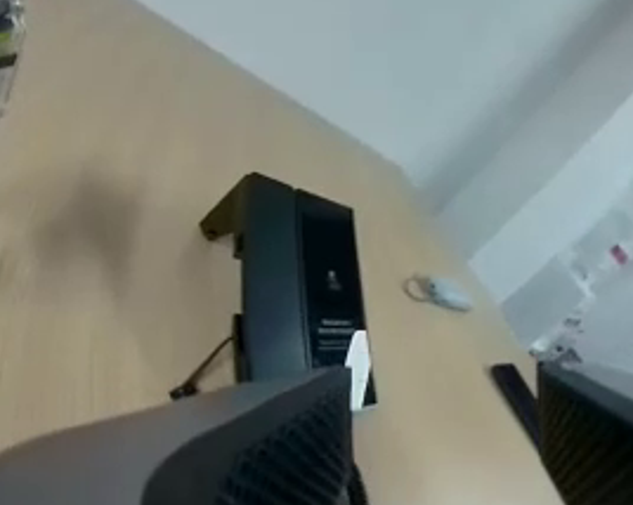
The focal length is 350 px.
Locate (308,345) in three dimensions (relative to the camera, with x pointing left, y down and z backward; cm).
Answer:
(0.7, 6.6, -26.1)

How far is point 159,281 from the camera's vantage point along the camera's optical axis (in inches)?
11.56

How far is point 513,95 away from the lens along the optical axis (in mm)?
975

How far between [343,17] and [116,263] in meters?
0.749

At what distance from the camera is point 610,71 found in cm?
81.5

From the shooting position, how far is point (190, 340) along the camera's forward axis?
10.76 inches

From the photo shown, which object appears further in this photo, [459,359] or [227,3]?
[227,3]

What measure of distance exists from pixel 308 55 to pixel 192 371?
2.535ft

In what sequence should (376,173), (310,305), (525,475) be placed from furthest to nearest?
(376,173), (525,475), (310,305)

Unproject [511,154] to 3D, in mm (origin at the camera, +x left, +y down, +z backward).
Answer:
(-673, -342, -1085)

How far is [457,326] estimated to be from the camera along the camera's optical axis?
542mm

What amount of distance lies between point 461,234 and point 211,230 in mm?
1029

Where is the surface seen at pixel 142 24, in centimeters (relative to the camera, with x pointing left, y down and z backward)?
(34.8, -40.1, -59.3)

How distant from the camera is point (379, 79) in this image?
87.2 centimetres

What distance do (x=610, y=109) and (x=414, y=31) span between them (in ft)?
2.275

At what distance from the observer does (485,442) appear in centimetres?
36.6

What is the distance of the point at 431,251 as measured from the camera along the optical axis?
0.724 m

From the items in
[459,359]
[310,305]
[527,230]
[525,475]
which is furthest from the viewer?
[527,230]

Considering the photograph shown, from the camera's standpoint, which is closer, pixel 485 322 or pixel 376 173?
pixel 485 322

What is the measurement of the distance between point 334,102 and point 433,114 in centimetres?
32.1

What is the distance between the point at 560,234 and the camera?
1200mm

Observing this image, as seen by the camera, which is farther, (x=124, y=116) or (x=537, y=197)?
(x=537, y=197)

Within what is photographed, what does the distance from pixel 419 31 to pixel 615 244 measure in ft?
4.577
